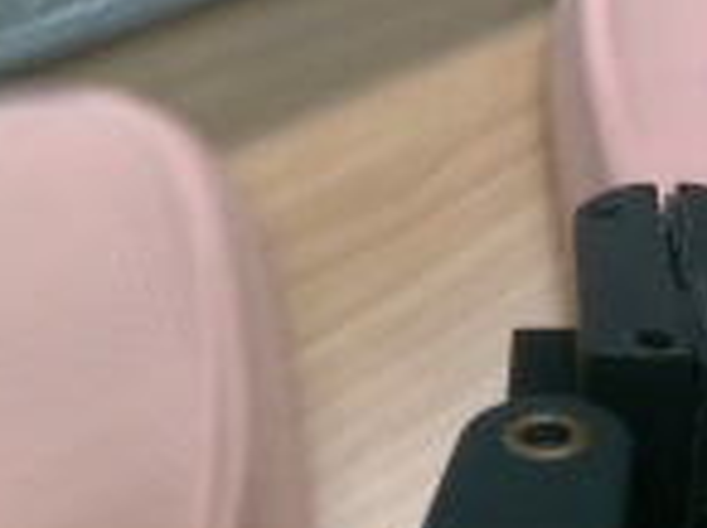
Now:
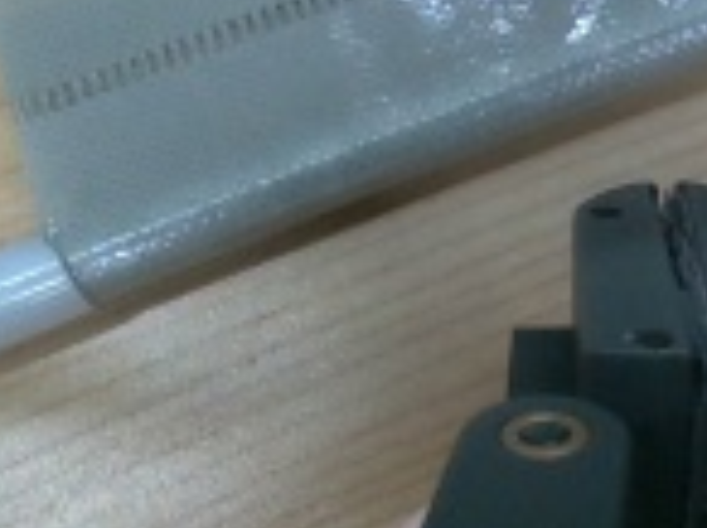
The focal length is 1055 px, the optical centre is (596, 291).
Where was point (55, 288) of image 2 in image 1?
out of view
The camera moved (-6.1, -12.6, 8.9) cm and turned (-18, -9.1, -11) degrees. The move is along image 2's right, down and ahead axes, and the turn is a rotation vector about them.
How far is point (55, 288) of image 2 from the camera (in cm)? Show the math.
In image 1: out of view, so can't triangulate
Depth by eye ≈ 12.8 cm
